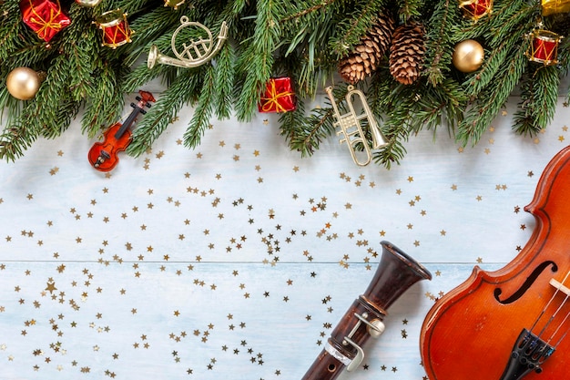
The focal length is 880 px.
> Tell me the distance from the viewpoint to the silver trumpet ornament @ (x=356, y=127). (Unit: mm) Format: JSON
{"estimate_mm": 962}
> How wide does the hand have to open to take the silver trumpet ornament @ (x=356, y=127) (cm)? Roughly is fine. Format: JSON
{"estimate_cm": 4}
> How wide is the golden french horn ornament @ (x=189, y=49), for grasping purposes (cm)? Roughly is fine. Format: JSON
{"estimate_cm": 5}
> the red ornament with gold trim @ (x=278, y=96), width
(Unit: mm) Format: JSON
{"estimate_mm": 38}
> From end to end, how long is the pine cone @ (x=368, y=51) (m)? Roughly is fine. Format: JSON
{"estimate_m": 0.08}
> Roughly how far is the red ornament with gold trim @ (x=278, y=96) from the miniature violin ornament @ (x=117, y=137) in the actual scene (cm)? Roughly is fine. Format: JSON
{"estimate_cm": 19}
